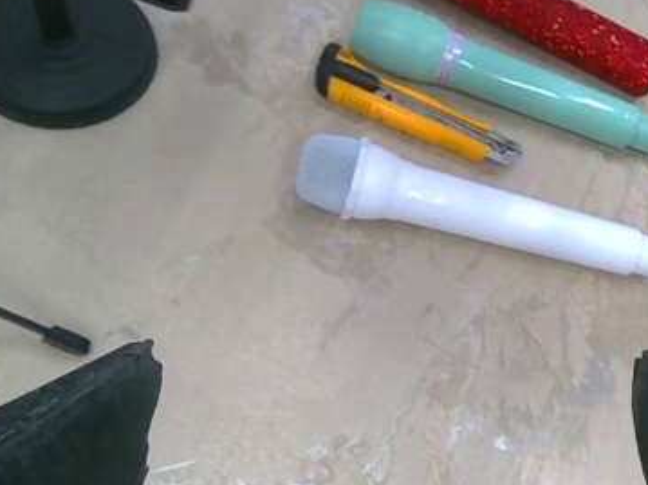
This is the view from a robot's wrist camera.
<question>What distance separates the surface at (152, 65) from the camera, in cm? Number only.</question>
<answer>49.9</answer>
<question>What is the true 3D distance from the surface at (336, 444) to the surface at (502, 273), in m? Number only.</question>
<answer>0.147</answer>
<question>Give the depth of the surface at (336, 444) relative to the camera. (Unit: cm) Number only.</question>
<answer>41.7</answer>
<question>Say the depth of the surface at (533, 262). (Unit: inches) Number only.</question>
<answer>18.8</answer>
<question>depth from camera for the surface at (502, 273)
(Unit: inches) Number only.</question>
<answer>18.6</answer>
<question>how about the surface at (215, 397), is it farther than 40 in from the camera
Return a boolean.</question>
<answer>False</answer>
